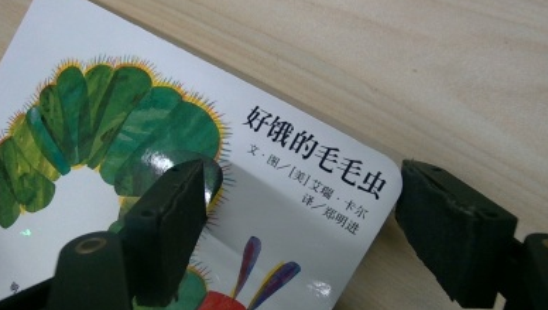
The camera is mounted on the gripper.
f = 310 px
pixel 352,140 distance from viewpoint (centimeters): 11.9
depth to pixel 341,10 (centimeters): 12.6
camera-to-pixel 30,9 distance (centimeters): 16.1
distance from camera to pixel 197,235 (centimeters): 9.1
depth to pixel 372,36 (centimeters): 12.3
